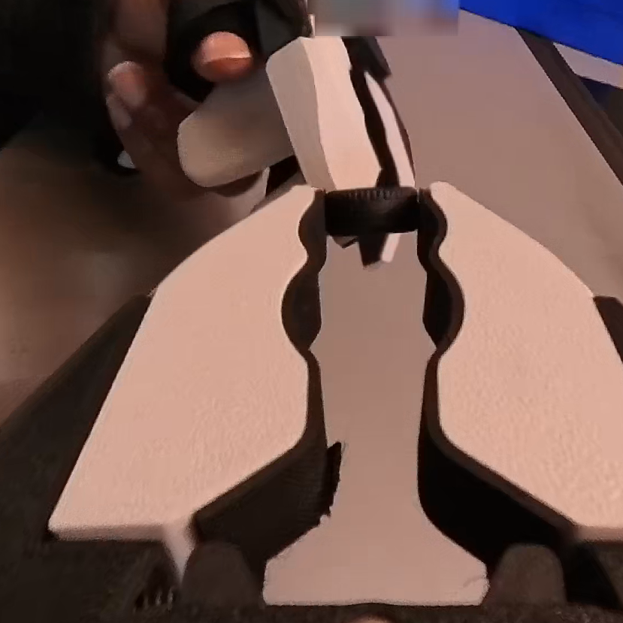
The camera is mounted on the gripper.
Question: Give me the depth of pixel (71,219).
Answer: 26.8 centimeters.

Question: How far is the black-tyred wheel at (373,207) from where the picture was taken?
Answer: 13.4 centimeters.

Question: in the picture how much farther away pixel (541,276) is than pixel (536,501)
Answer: 2.9 centimeters.

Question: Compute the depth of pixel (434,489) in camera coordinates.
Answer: 7.8 centimeters.

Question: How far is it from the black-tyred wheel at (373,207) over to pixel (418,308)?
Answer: 17.1 centimeters.

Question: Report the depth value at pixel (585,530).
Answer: 6.4 centimeters.

